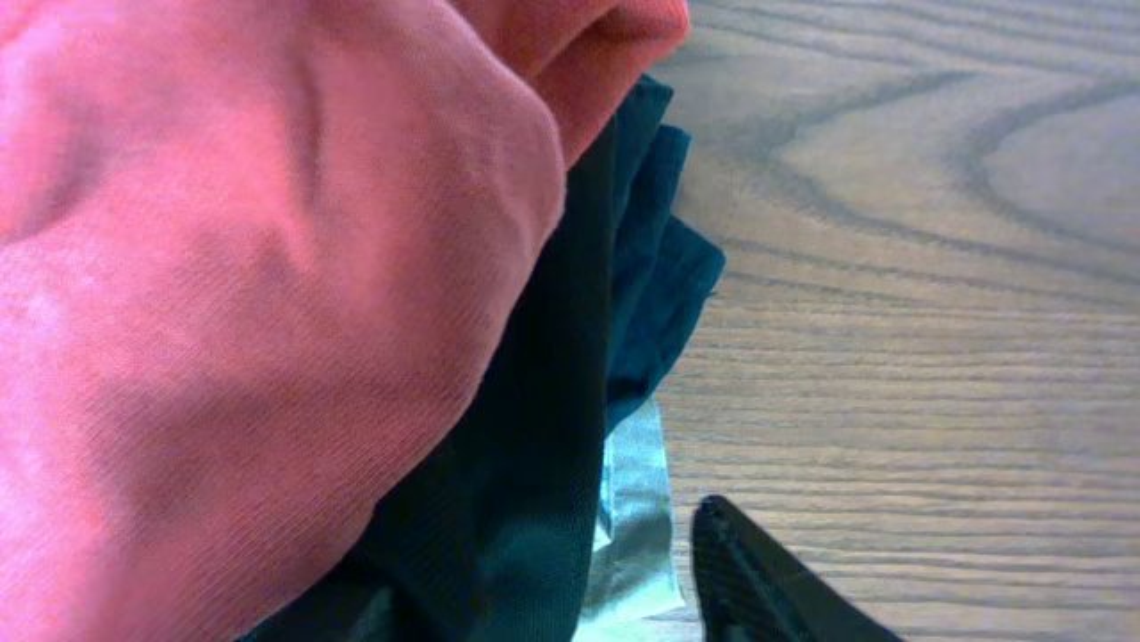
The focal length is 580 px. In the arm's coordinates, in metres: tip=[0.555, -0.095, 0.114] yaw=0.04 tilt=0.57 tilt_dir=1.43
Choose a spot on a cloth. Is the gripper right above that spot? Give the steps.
Cloth: pixel (282, 161)
Where the gripper would land: (553, 492)
Offset right in the picture ≈ -0.037 m
Offset up in the picture ≈ 0.049 m
Picture right, in the arm's axes = (cos(yaw), sin(yaw)) = (cos(0.04), sin(0.04)) = (0.999, 0.040)
Picture up, in the arm's axes = (-sin(yaw), cos(yaw)) = (-0.040, 0.999)
Move = offset right × picture right + offset up × picture up = -0.037 × (0.999, 0.040) + 0.049 × (-0.040, 0.999) = (-0.039, 0.047) m
New position = tip + move = (0.555, -0.095) + (-0.039, 0.047) = (0.516, -0.048) m
Length of the move = √((-0.039)² + 0.047²) = 0.061 m
Lined up (within 0.02 m)? 0.061 ≥ 0.02, so no
